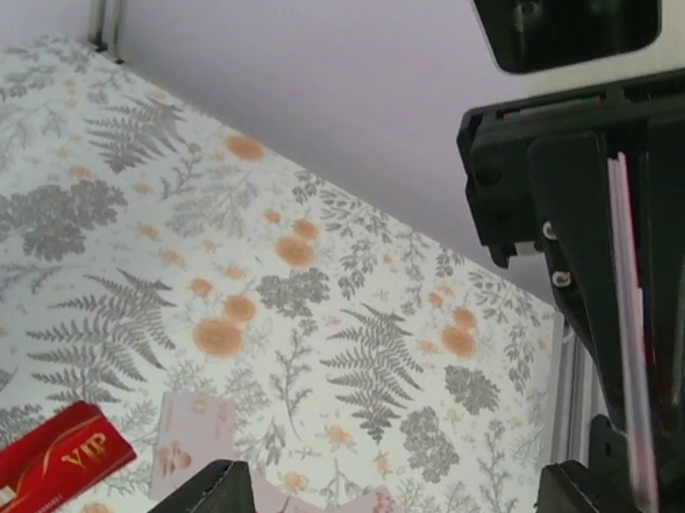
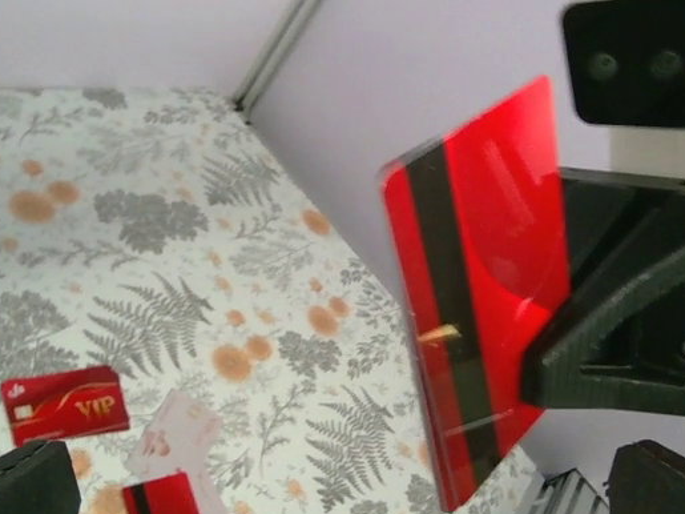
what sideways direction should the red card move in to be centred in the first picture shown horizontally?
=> Right
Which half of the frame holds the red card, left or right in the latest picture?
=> Left
